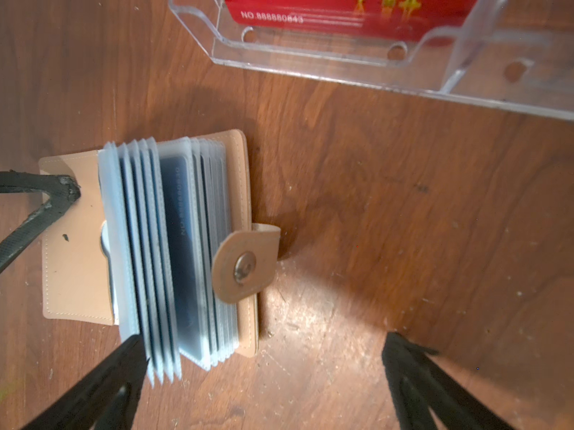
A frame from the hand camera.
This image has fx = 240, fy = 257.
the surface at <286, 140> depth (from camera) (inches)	4.3
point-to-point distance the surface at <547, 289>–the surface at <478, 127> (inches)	2.3
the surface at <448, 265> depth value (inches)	3.9
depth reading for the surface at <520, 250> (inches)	3.7
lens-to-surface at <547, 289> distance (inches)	3.7
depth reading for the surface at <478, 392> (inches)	4.1
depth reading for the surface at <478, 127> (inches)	3.6
